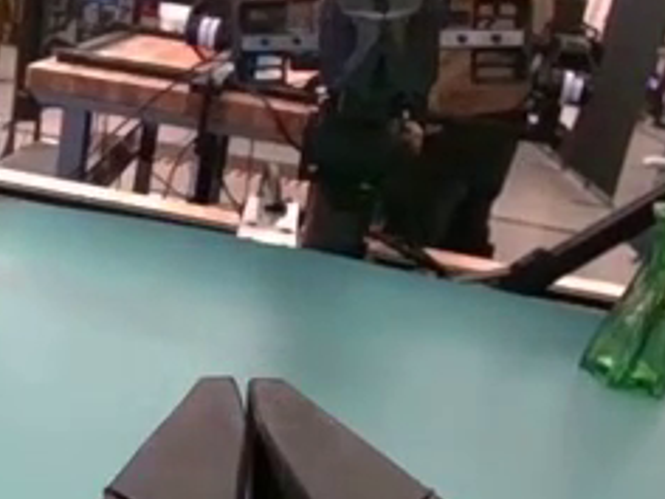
Report the depth value at the green vase. In centimetres, please. It may not be in the frame, in which case answer "n/a".
About 68.3 centimetres.

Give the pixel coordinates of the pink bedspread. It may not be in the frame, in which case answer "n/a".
n/a

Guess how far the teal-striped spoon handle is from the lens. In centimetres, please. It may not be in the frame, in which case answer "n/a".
n/a

